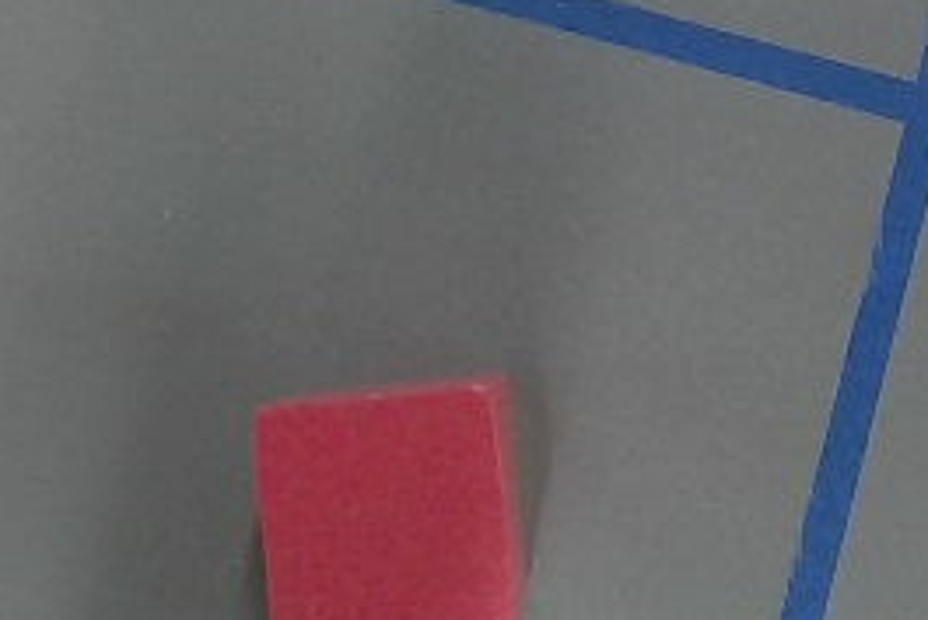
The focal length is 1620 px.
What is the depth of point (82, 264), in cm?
38.4
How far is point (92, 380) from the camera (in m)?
0.38
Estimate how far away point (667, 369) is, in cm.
38.3
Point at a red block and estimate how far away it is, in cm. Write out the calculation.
Position in the image: (390, 488)
Edge pixels: (265, 529), (516, 506)
Size in pixels = sqrt((516 - 265)**2 + (529 - 506)**2) = 252 px
Actual size ~ 5.1 cm
Distance = focal length * actual size / size in pixels = 1620 * 5.1 / 252 = 32.8 cm
